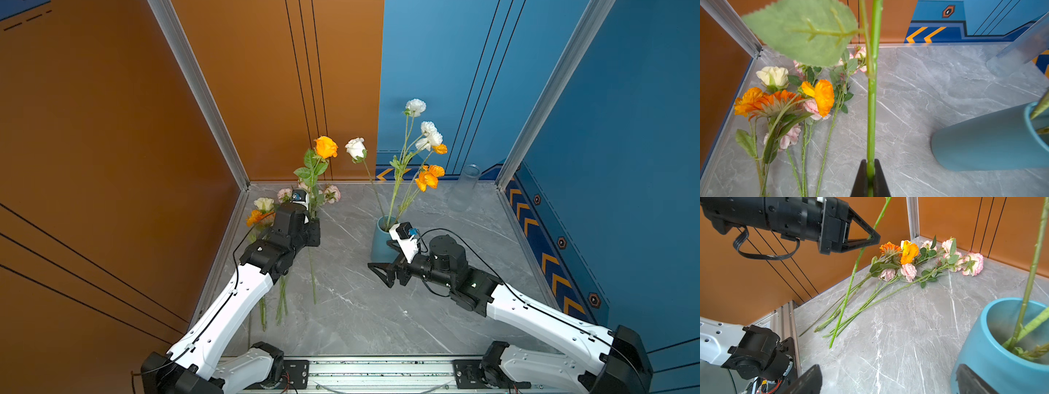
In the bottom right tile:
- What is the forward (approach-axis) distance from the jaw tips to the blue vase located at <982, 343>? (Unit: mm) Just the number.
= 36
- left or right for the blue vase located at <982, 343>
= right
